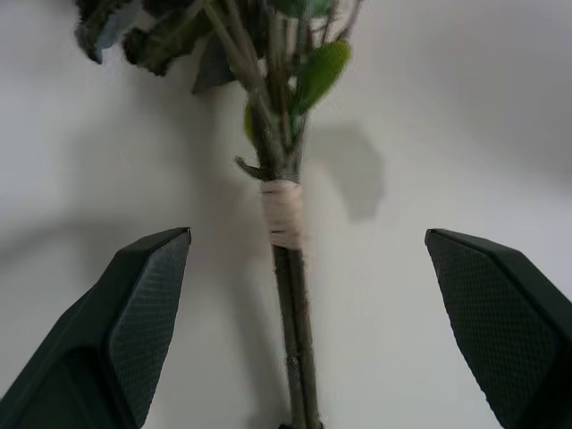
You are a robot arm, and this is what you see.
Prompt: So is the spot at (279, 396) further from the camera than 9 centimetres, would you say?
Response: yes

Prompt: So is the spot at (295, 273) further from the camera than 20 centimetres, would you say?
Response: no

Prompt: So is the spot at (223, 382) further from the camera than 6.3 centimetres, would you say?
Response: yes

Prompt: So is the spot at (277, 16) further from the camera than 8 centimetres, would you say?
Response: yes

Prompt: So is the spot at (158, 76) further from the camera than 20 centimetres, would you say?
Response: no

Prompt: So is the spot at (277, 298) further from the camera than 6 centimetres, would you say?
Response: yes

